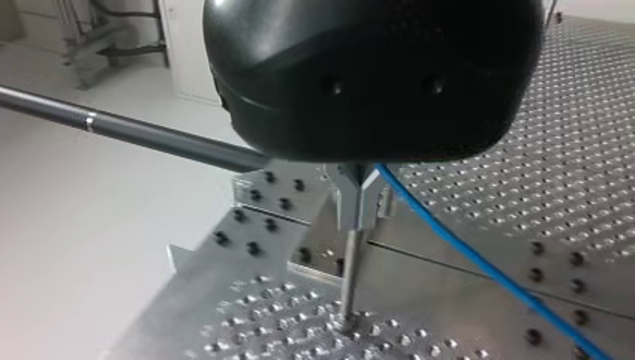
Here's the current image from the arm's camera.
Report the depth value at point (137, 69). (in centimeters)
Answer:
214.8cm
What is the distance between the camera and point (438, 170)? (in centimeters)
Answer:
45.9cm
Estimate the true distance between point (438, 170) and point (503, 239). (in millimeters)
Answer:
104mm
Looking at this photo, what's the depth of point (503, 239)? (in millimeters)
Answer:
384mm
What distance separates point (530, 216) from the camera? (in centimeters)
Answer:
40.9cm
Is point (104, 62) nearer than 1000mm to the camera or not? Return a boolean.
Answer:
false
